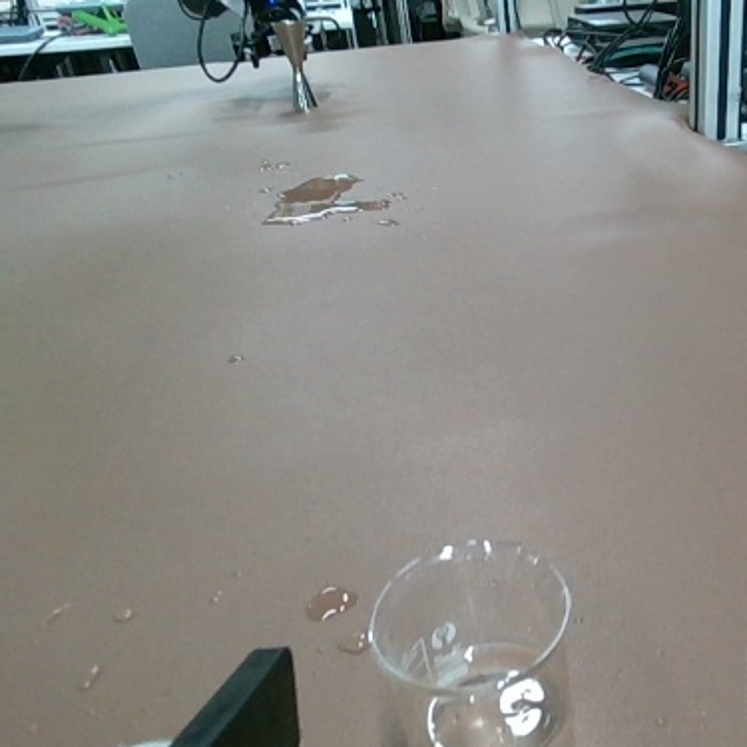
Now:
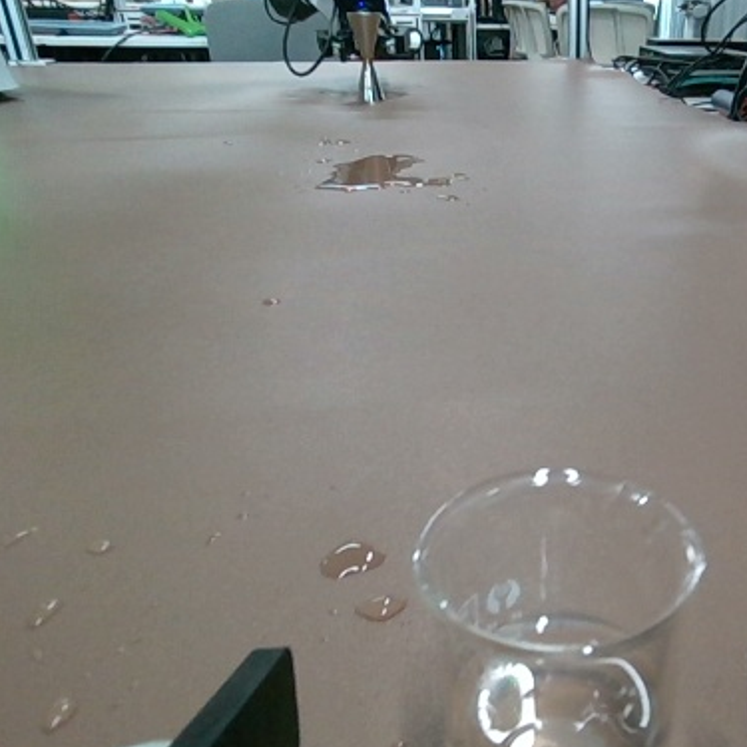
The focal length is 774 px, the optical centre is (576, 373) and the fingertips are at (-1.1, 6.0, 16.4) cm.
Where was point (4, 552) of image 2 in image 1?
[47, 628]
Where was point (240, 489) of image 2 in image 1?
[232, 549]
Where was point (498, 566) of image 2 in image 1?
[437, 615]
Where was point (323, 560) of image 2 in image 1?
[308, 605]
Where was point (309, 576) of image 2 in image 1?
[298, 621]
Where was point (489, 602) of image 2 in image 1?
[433, 641]
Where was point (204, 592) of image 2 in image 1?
[215, 644]
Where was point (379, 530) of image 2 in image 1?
[351, 574]
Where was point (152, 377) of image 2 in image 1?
[139, 449]
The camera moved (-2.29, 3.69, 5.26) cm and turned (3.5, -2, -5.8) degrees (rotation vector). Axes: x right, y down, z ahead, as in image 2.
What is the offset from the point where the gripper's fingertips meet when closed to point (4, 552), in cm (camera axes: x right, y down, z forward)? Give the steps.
In image 1: (47, 628)
Lens distortion: small
Corrected for the turn = (47, 628) rotated by (-3.5, 2, 5.8) degrees = (51, 621)
Disparity in y = 621 − 552 = 69 px
Pixels from centre = 621 − 373 = 248 px
Depth = (focal length × move down − pixels from centre × move ahead) ÷ disparity = (774 × 3.69 − 248 × 5.26) ÷ 69 = (2856.06 − 1304.48) ÷ 69 = 1551.58 ÷ 69 = 22.5 cm
Right of the camera ≈ -16.8 cm
Down from the camera ≈ 5.3 cm
Offset = (right, down, depth) − fingertips = (-16.8, 5.3, 22.5) − (-1.1, 6.0, 16.4) = (-15.7, -0.7, 6.1) cm
If I closed now, would that point be between the fingertips? no
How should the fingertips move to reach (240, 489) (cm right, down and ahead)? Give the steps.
In image 1: (232, 549)
Lens distortion: small
Corrected for the turn = (232, 549) rotated by (-3.5, 2, 5.8) degrees = (241, 562)
Disparity in y = 562 − 489 = 73 px
Pixels from centre = 562 − 373 = 189 px
Depth = (focal length × move down − pixels from centre × move ahead) ÷ disparity = (774 × 3.69 − 189 × 5.26) ÷ 73 = (2856.06 − 994.14) ÷ 73 = 1861.92 ÷ 73 = 25.5 cm
Right of the camera = (x − centre x) × depth ÷ focal length = (240 − 576) × 25.5 ÷ 774 = -11.1 cm
Down from the camera = (y − centre y) × depth ÷ focal length = (489 − 373) × 25.5 ÷ 774 = 3.8 cm
Offset = (right, down, depth) − fingertips = (-11.1, 3.8, 25.5) − (-1.1, 6.0, 16.4) = (-10.0, -2.2, 9.1) cm
If I closed now, would that point be between the fingertips? no
